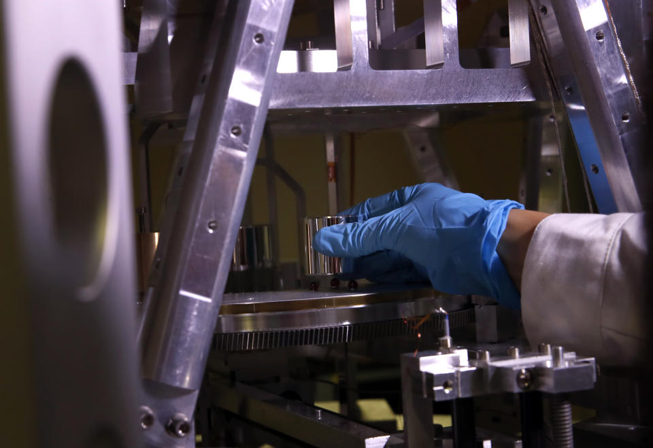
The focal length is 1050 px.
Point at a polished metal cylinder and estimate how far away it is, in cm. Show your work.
Pixel: (315, 256)
Edge pixels: (318, 274), (324, 216)
Apparent size = √((324 - 318)² + (274 - 216)²) = 58 px
True size ≈ 5.5 cm
Depth = focal length × true size / apparent size = 1050 × 5.5 / 58 = 99.6 cm
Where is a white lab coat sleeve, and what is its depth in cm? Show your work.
Pixel: (588, 285)
Edge pixels: (578, 215), (598, 360)
Apparent size = √((598 - 578)² + (360 - 215)²) = 146 px
True size ≈ 10.7 cm
Depth = focal length × true size / apparent size = 1050 × 10.7 / 146 = 77.0 cm
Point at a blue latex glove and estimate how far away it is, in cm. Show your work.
Pixel: (428, 240)
Edge pixels: (320, 230), (496, 251)
Apparent size = √((496 - 320)² + (251 - 230)²) = 177 px
True size ≈ 15.5 cm
Depth = focal length × true size / apparent size = 1050 × 15.5 / 177 = 91.9 cm
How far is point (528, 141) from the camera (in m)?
1.247
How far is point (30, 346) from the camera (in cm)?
47.2
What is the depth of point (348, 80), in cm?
89.0
